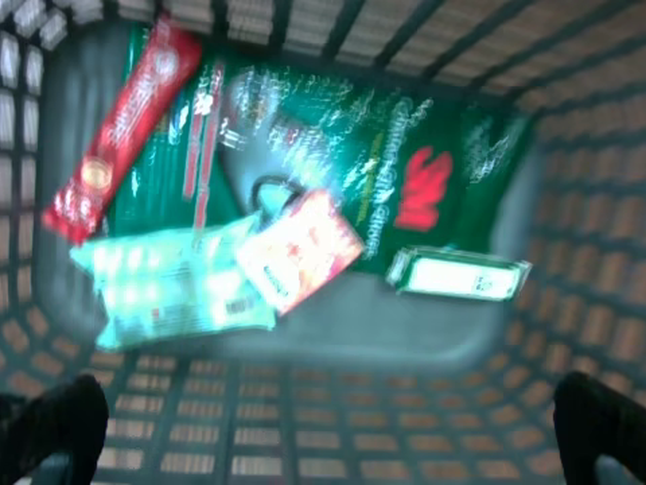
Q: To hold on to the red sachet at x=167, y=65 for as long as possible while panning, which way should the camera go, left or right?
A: Left.
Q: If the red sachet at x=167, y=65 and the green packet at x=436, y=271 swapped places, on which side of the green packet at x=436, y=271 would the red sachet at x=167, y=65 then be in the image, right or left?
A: Right.
